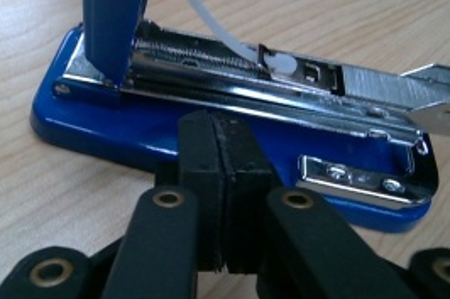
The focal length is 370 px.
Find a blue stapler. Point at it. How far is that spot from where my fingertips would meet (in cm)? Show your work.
Where the fingertips would meet: pixel (204, 161), depth ≈ 11.4 cm
Blue stapler: pixel (342, 117), depth ≈ 11.1 cm
Ahead = object depth - fingertip depth = 11.1 - 11.4 = -0.3 cm
Right of the fingertips ≈ 4.2 cm
Down from the fingertips ≈ -1.3 cm
Straight-line distance = sqrt(ahead^2 + right^2 + down^2) = sqrt((-0.3)^2 + 4.2^2 + (-1.3)^2) = 4.4 cm
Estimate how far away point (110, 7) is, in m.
0.090
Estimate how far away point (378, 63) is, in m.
0.168
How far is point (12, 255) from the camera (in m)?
0.100
